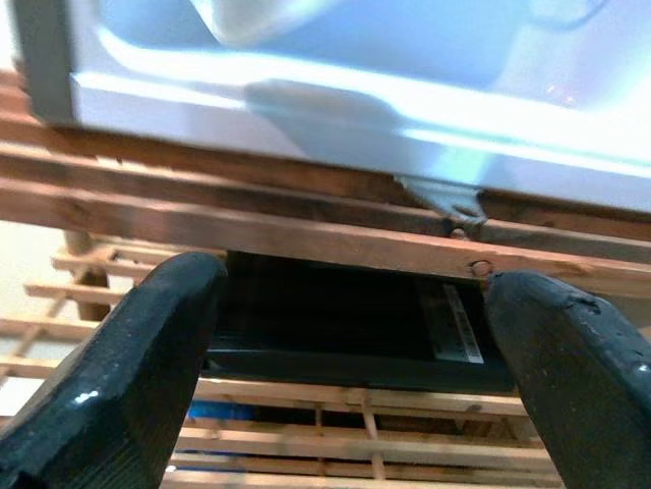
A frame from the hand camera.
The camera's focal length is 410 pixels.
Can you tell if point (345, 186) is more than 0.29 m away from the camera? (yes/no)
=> no
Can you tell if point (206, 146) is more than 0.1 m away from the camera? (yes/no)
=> yes
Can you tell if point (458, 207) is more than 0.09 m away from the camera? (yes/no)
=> yes
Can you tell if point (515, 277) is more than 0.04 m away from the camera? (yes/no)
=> yes
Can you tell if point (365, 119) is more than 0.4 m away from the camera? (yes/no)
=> no
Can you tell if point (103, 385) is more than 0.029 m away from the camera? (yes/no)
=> yes
